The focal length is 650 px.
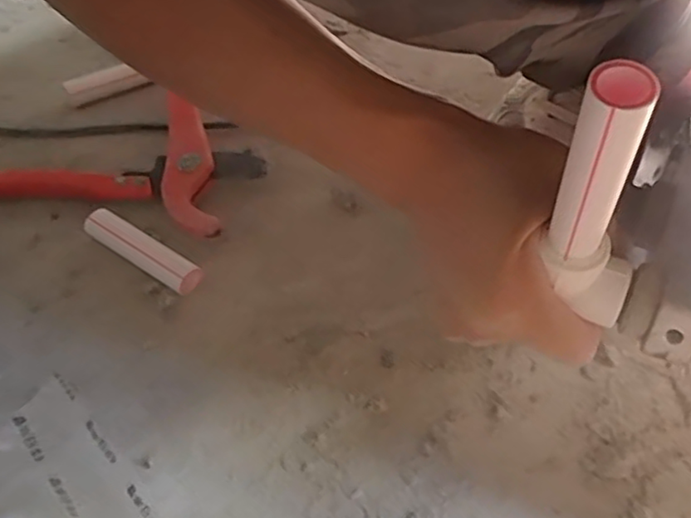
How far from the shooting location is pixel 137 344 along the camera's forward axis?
394 mm

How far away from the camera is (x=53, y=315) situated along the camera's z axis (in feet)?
1.341

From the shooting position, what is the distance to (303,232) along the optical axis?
45.2 cm

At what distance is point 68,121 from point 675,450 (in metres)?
0.495

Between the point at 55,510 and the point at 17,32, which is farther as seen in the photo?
the point at 17,32

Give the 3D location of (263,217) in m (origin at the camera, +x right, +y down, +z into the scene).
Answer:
(-0.057, -0.029, 0.456)

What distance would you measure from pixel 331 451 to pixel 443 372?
0.080 meters

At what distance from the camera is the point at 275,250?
1.453 feet

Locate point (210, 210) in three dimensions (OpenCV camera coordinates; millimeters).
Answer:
(-93, -33, 450)

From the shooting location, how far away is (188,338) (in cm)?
39.7

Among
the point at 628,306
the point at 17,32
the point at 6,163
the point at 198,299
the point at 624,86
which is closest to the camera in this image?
the point at 624,86

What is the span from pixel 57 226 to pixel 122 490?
8.17 inches

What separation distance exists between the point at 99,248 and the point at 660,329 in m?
0.346

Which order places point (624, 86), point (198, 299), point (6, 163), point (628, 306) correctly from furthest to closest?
point (6, 163), point (198, 299), point (628, 306), point (624, 86)

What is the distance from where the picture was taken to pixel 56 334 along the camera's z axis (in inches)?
15.69

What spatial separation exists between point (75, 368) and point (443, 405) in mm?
213

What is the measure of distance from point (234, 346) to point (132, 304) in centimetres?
7.2

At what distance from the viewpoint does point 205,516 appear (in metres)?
0.329

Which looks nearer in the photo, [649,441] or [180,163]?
[649,441]

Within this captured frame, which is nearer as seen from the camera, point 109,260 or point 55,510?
point 55,510

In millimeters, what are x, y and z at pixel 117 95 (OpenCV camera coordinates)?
(-188, -135, 544)

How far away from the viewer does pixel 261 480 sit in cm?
34.1

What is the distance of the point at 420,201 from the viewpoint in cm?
29.6
